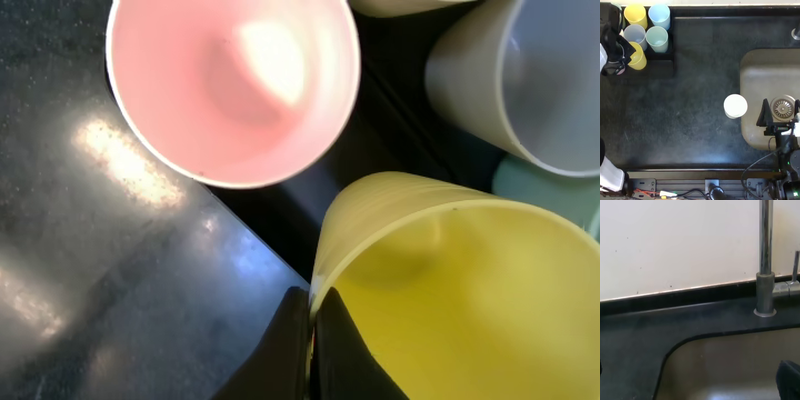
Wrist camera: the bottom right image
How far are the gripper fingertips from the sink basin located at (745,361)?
13.0 inches
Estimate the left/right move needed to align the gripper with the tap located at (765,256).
5.7 inches to the right
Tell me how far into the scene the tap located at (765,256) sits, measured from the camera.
13.8 inches
